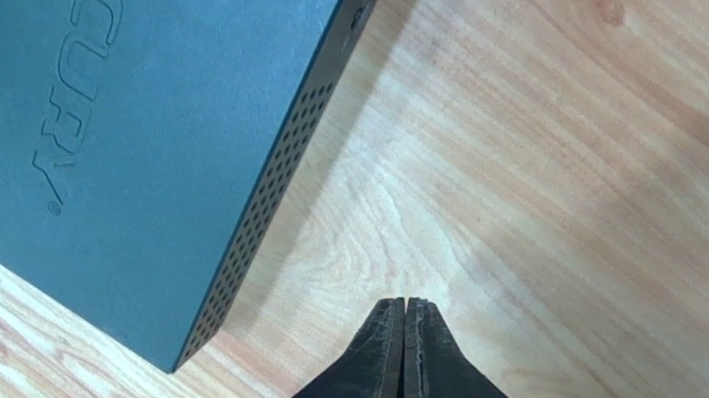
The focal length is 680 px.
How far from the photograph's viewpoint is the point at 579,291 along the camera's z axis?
0.536 feet

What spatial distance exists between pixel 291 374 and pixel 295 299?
0.084ft

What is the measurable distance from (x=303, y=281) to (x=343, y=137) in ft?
0.142

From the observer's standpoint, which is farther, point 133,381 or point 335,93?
point 133,381

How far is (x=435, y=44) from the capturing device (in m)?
0.157

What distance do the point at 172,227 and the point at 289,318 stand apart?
4.7 cm

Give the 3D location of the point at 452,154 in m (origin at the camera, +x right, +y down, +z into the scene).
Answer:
(0.024, -0.011, 0.164)

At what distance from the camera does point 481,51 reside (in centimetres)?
15.4

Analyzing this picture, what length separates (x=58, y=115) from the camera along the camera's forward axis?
167mm

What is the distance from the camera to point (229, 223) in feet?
0.526

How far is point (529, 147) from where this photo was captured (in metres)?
0.157

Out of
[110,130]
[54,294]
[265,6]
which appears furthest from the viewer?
[54,294]

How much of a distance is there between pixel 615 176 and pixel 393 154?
0.053 metres

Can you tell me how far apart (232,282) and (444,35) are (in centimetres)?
8.6

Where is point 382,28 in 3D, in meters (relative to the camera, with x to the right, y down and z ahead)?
(0.007, -0.040, 0.160)

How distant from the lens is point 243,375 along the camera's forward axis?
0.678 feet

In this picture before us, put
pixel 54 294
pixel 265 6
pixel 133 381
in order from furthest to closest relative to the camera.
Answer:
pixel 133 381, pixel 54 294, pixel 265 6

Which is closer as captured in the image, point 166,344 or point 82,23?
point 82,23

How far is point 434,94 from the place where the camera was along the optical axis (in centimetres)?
16.1

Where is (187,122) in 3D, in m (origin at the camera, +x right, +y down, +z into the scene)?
(-0.037, -0.017, 0.156)

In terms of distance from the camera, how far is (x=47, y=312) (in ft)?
0.740

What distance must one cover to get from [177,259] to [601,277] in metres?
0.104

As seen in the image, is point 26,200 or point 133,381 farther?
point 133,381
